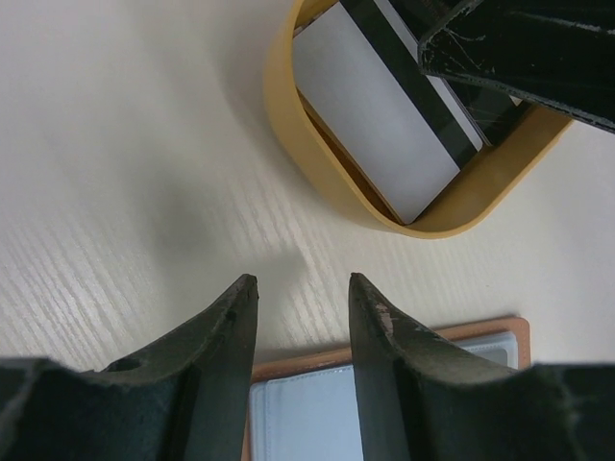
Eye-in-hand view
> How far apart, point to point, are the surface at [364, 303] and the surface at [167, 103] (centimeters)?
I'd say 10.7 cm.
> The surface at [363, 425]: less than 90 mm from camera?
no
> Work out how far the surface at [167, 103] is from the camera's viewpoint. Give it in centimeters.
Its depth is about 15.6 cm.
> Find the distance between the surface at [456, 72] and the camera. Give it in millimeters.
I'd say 140 mm.
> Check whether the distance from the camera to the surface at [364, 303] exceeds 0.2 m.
no
